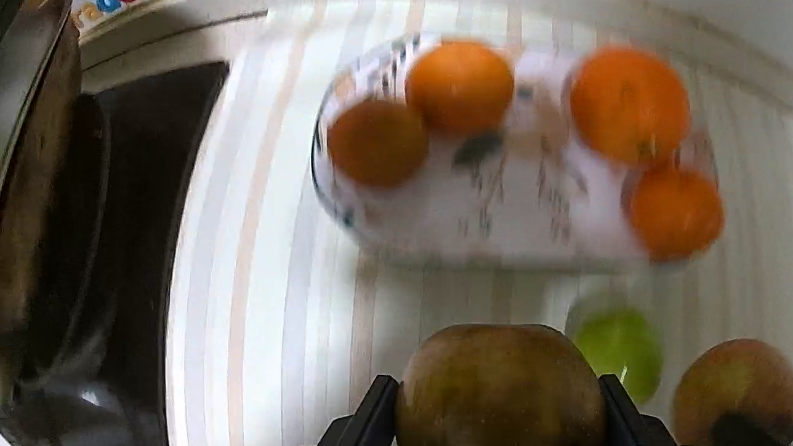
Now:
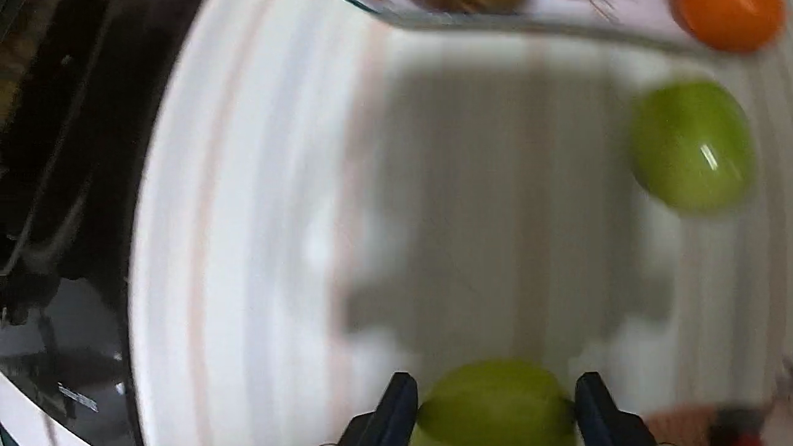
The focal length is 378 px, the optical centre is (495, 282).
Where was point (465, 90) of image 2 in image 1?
[445, 306]
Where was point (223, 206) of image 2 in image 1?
[252, 380]
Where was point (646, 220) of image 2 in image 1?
hidden
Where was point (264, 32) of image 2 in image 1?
[265, 213]
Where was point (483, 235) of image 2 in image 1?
hidden
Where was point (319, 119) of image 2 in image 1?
[327, 321]
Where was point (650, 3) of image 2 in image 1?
[606, 200]
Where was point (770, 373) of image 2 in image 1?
out of view
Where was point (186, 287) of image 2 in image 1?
[225, 437]
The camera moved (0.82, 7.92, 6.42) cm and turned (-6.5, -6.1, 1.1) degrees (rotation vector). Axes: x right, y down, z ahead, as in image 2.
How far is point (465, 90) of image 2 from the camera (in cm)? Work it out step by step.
Same point in image 1: (445, 306)
Lens distortion: too large to triangulate
Depth by eye ≈ 16.1 cm
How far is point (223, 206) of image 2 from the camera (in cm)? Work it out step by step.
Same point in image 1: (252, 380)
Lens distortion: too large to triangulate
Depth by eye ≈ 15.2 cm
